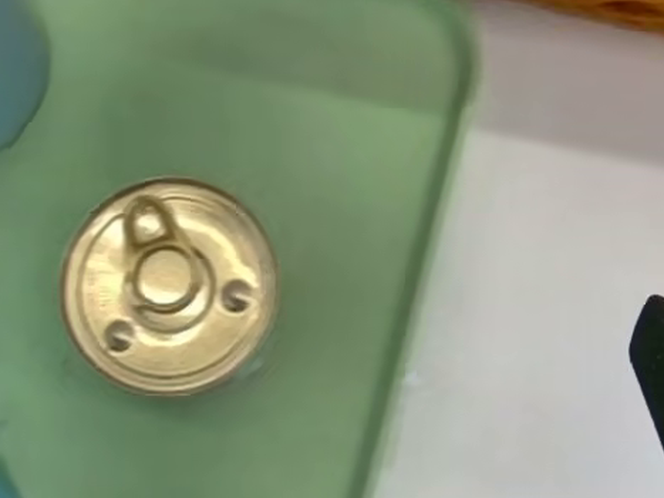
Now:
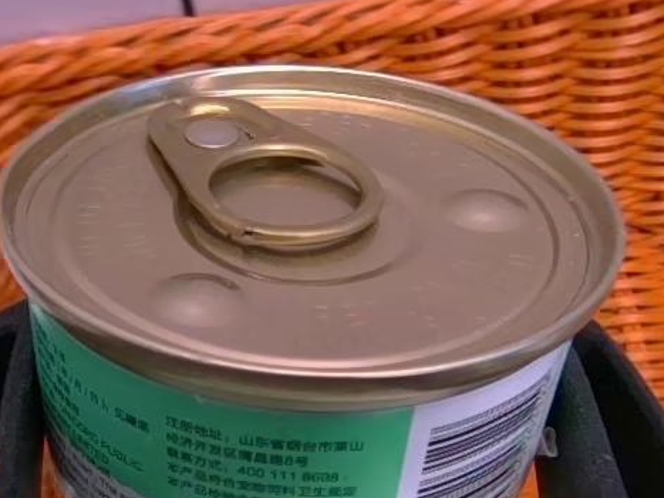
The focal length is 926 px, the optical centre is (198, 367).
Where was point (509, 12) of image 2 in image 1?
out of view
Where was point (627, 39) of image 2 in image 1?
out of view
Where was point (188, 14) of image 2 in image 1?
out of view
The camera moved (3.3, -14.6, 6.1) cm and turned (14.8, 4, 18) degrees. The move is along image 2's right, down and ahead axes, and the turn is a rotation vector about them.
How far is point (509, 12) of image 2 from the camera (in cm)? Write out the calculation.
In image 1: out of view, so can't triangulate
Depth ≈ 23.2 cm
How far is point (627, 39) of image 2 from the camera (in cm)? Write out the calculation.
In image 1: out of view, so can't triangulate
Depth ≈ 24.1 cm
